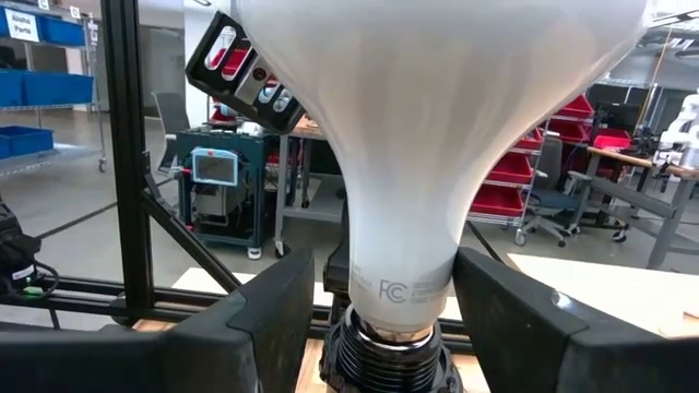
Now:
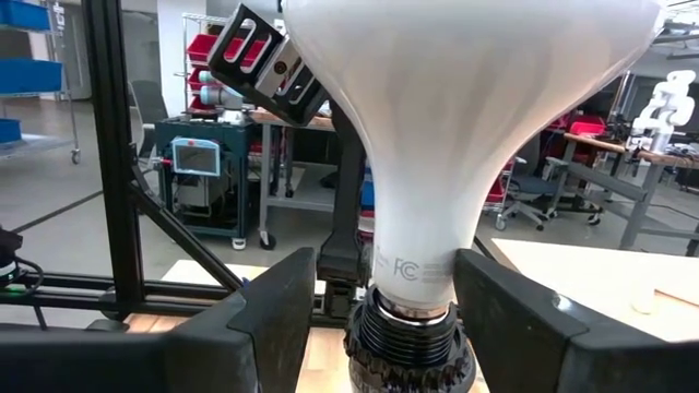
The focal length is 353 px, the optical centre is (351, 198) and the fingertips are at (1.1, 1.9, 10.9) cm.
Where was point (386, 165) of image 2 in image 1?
[358, 173]
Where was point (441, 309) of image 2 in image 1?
[425, 331]
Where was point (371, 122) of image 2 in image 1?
[341, 128]
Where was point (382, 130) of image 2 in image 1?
[353, 136]
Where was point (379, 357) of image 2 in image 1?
[353, 384]
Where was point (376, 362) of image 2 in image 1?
[348, 389]
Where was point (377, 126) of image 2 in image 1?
[347, 132]
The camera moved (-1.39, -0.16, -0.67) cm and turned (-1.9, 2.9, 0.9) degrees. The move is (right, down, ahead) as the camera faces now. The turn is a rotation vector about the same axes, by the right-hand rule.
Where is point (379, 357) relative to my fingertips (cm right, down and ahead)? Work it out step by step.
In image 1: (353, 384)
Lens distortion: small
Without the rotation = (353, 384) rotated by (1.9, -2.9, -0.9) degrees = (338, 370)
Disparity in x = 338 - 379 = -41 px
Pixels from centre = 338 - 351 = -13 px
Depth = (focal length × move right - pixels from centre × move ahead) / disparity = (353 × (-1.39) - (-13) × (-0.67)) / (-41) = (-490.67 - 8.71) / (-41) = -499.38 / (-41) = 12.2 cm
Right of the camera = (x - centre x) × depth / focal length = (379 - 351) × 12.2 / 353 = 1.0 cm
Down from the camera = (y - centre y) × depth / focal length = (357 - 198) × 12.2 / 353 = 5.5 cm
From the fingertips = (right, down, depth) - fingertips = (1.0, 5.5, 12.2) - (1.1, 1.9, 10.9) = (-0.1, 3.6, 1.3) cm
Is that point where the fingertips would close? no
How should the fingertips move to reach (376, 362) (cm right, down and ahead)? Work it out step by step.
In image 1: (348, 389)
Lens distortion: small
Without the rotation = (348, 389) rotated by (1.9, -2.9, -0.9) degrees = (333, 375)
Disparity in x = 333 - 376 = -43 px
Pixels from centre = 333 - 351 = -18 px
Depth = (focal length × move right - pixels from centre × move ahead) / disparity = (353 × (-1.39) - (-18) × (-0.67)) / (-43) = (-490.67 - 12.06) / (-43) = -502.73 / (-43) = 11.7 cm
Right of the camera = (x - centre x) × depth / focal length = (376 - 351) × 11.7 / 353 = 0.8 cm
Down from the camera = (y - centre y) × depth / focal length = (362 - 198) × 11.7 / 353 = 5.4 cm
From the fingertips = (right, down, depth) - fingertips = (0.8, 5.4, 11.7) - (1.1, 1.9, 10.9) = (-0.3, 3.5, 0.8) cm
Is that point where the fingertips would close? no
